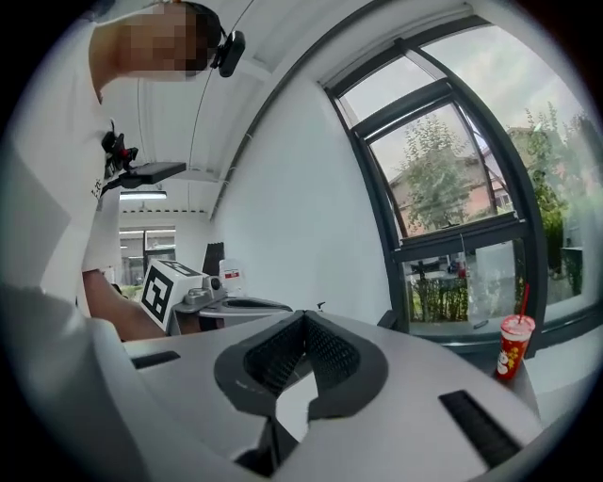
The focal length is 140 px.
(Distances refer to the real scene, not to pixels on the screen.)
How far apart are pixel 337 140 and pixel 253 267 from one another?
1.371 m

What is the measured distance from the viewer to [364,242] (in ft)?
2.037

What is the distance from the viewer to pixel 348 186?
66.9cm

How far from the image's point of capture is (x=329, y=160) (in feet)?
2.434

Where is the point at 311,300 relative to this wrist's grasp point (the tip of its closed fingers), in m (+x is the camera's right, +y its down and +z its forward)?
(0.052, 0.315, 0.739)

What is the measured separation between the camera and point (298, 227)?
92.7 centimetres

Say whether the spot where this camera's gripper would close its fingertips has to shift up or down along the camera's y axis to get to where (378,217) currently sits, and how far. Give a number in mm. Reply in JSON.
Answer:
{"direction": "up", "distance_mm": 183}

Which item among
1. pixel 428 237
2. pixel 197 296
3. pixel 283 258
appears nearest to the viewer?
pixel 197 296

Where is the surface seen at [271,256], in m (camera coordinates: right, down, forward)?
(-0.274, 0.127, 1.189)

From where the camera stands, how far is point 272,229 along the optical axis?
1.165 meters

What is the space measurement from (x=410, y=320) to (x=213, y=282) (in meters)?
1.158

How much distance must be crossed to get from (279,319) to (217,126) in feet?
7.058

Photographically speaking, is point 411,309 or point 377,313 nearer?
point 377,313

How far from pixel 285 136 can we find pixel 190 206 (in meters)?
3.227

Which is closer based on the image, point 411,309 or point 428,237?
point 428,237

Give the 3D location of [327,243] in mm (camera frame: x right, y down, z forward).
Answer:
(126, 9, 761)

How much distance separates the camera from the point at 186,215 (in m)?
3.051

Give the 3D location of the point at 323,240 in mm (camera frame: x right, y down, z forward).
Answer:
(108, -6, 778)

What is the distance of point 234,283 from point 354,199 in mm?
1733

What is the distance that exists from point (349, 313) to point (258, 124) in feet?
6.780

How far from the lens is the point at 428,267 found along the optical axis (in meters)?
0.705

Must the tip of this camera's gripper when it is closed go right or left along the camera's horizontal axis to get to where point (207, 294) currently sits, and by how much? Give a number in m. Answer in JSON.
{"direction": "left", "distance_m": 0.122}

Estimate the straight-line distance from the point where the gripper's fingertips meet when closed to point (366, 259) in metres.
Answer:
0.579

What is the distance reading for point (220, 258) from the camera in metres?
2.379

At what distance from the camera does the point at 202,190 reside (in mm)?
2444

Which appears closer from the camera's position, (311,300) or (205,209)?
(311,300)

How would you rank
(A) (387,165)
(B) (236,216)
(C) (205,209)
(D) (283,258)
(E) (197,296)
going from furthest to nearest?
(C) (205,209)
(B) (236,216)
(D) (283,258)
(A) (387,165)
(E) (197,296)
